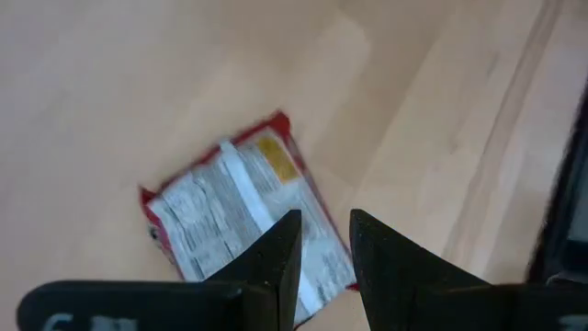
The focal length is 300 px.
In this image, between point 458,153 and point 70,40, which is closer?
point 70,40

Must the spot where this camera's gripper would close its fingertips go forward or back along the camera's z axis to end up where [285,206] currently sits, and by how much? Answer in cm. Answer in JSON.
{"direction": "forward", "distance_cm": 8.5}

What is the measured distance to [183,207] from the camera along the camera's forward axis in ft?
0.609

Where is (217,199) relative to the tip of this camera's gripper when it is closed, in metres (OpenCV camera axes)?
(-0.060, 0.000, 0.078)

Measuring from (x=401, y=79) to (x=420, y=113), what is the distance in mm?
36

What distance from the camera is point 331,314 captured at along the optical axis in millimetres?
228

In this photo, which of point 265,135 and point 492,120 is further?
point 492,120

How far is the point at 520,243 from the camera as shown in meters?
0.290

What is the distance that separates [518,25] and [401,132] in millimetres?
212

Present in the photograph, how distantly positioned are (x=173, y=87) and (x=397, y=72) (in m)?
0.196

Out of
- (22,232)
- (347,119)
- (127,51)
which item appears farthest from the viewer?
(347,119)

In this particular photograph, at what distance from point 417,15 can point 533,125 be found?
174 millimetres

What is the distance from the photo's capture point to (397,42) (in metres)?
0.281

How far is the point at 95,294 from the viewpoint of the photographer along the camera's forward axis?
36 millimetres

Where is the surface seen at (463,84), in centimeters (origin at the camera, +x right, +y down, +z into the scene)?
(16.8, -8.5, 29.7)

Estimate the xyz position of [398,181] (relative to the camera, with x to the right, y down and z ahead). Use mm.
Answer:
(89, 11, 261)

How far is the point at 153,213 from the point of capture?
0.619 ft

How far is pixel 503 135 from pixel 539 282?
145 millimetres

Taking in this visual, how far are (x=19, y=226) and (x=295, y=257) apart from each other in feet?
0.653

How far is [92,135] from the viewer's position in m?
0.200

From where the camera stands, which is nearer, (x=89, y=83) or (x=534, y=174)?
(x=89, y=83)

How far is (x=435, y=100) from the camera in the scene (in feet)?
0.934

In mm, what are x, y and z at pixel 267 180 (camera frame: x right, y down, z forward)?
(-19, 8, 196)

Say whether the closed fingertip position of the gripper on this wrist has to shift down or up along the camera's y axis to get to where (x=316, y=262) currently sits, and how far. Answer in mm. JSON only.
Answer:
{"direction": "down", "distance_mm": 41}

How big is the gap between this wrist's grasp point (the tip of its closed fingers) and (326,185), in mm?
133

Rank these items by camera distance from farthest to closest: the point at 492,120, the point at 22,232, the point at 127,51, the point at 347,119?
1. the point at 492,120
2. the point at 347,119
3. the point at 127,51
4. the point at 22,232

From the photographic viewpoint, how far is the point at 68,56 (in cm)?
20.2
